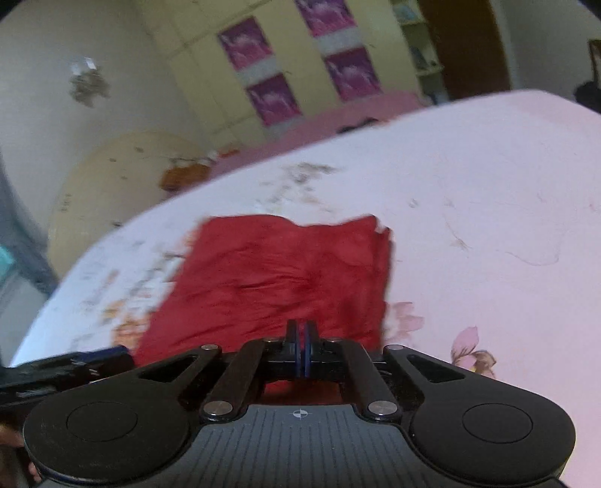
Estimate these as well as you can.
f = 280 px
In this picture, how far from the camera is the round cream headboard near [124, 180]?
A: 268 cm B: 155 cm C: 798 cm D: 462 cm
B: 155 cm

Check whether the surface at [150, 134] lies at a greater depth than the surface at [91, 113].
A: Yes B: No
A: Yes

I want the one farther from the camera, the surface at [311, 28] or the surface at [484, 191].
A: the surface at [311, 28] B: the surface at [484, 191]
A: the surface at [311, 28]

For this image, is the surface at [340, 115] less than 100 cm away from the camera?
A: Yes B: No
B: No

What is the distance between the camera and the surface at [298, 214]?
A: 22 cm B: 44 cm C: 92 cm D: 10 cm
B: 44 cm

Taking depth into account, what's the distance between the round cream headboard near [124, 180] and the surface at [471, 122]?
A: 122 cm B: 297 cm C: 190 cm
C: 190 cm

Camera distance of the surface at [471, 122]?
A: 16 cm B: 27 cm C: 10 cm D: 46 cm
D: 46 cm

